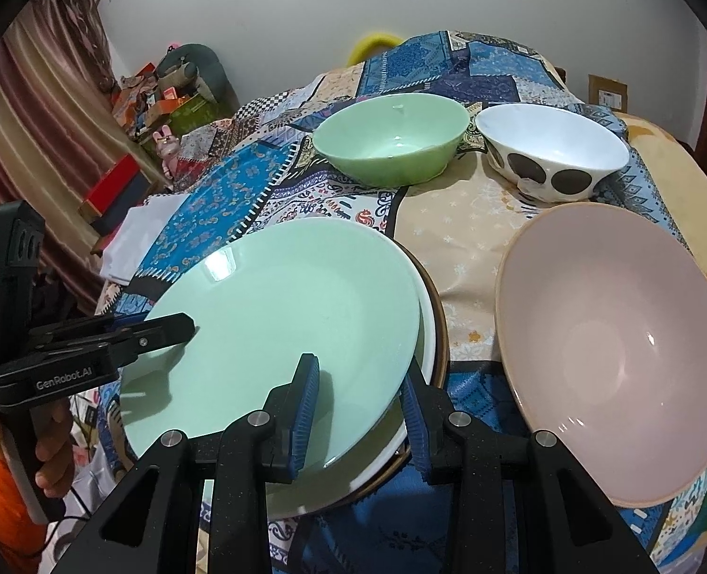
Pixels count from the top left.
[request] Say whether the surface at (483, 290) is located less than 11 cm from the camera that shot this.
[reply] no
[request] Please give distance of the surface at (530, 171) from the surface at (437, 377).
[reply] 16.6 cm
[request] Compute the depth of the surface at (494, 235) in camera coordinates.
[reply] 17.1 cm
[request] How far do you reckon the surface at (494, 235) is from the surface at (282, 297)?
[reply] 13.9 cm
